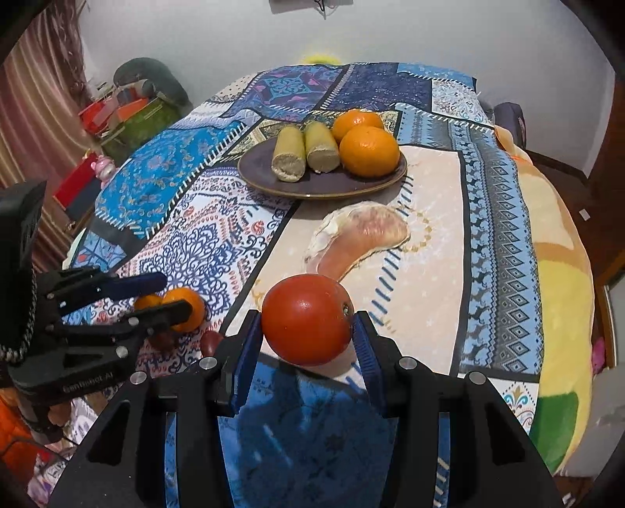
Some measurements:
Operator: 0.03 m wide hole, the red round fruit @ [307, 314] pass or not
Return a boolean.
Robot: false
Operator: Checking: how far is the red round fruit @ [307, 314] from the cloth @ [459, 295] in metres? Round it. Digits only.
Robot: 0.13
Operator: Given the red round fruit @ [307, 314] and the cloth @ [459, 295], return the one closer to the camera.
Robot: red round fruit
